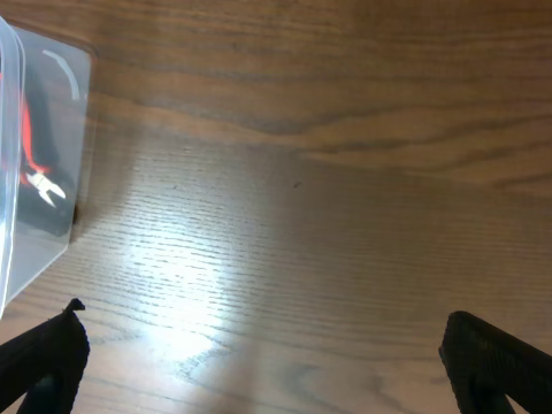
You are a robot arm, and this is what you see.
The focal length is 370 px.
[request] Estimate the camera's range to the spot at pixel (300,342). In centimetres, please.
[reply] 32.2 centimetres
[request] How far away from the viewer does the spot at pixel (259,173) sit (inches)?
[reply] 11.1 inches
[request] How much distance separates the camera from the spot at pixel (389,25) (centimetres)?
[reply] 24.8 centimetres
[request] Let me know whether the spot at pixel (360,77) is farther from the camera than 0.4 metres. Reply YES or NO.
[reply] NO
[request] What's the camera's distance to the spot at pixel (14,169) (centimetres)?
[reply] 19.3 centimetres
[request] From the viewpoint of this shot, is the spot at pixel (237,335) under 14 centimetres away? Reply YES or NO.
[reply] NO
